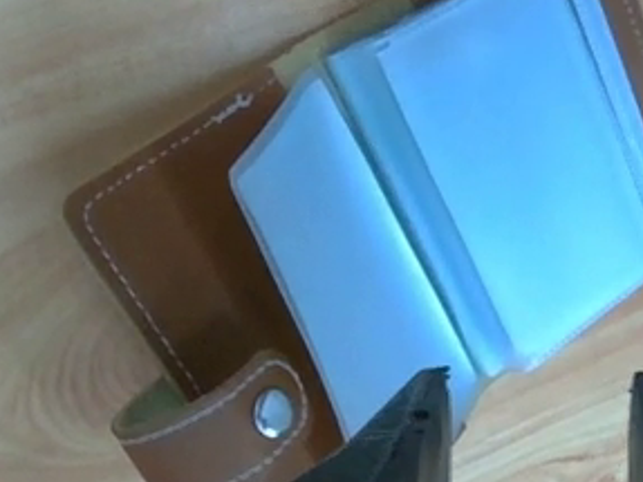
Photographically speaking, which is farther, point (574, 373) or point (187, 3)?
point (574, 373)

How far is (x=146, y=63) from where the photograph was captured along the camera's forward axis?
22.5 centimetres

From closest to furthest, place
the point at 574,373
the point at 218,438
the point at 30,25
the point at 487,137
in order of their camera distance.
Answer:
the point at 218,438
the point at 30,25
the point at 487,137
the point at 574,373

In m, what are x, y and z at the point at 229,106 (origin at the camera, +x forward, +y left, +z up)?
(0.223, 0.019, 0.029)

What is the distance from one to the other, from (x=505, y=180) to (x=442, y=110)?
0.03m

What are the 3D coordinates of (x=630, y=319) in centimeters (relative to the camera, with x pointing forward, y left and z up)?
(27.8, -9.2, -2.3)

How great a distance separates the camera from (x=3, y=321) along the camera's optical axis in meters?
0.23

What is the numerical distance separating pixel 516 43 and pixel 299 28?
5.2 cm

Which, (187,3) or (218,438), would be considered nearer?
(218,438)

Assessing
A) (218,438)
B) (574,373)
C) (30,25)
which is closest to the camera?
(218,438)

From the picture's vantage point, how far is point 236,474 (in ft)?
0.63

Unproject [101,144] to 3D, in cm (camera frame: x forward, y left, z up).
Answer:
(22.6, 4.5, 2.1)

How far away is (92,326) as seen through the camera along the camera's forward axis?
0.23 metres

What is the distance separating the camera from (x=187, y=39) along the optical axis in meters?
0.23

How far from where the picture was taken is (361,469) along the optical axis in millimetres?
102

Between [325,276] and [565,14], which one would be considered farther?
[565,14]

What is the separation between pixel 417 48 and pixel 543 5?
0.115 ft

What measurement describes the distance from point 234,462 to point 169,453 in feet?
0.04

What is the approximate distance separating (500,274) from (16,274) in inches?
4.34

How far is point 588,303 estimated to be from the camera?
0.25 metres

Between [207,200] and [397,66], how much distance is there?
5.5cm

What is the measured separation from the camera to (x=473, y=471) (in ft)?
0.89

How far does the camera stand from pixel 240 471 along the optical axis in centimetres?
19.3
